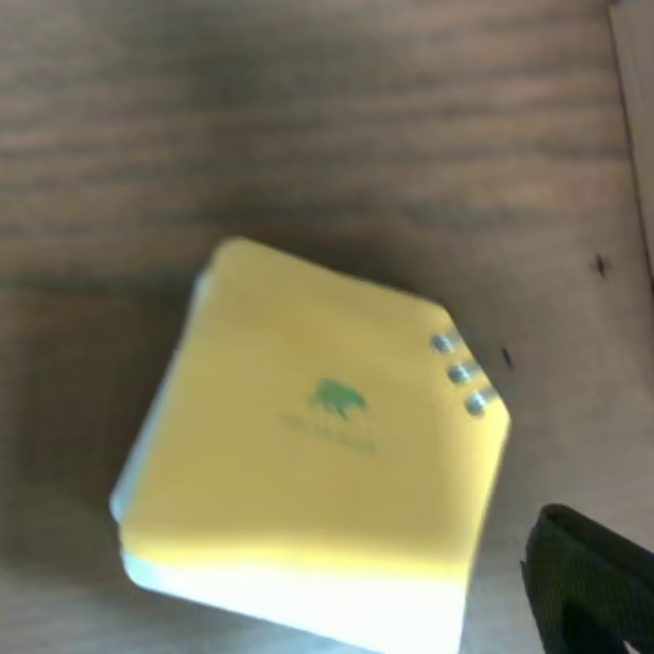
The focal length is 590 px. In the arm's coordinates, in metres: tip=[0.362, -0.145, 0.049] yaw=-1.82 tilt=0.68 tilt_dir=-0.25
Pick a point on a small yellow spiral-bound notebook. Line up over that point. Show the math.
Small yellow spiral-bound notebook: at (302, 491)
Spot straight below the gripper: (239, 519)
Gap right in the image ≈ 0.013 m
Gap up in the image ≈ 0.005 m
Image right, in the arm's axes = (cos(yaw), sin(yaw)) = (cos(-1.82), sin(-1.82)) = (-0.247, -0.969)
Image up, in the arm's axes = (-sin(yaw), cos(yaw)) = (0.969, -0.247)
Move = gap right × image right + gap up × image up = 0.013 × (-0.247, -0.969) + 0.005 × (0.969, -0.247) = (0.002, -0.014) m
New position = tip + move = (0.362, -0.145) + (0.002, -0.014) = (0.364, -0.159) m
Distance to move = √(0.002² + (-0.014)²) = 0.014 m
Lined up already (within 0.02 m)? 0.014 < 0.02, so yes
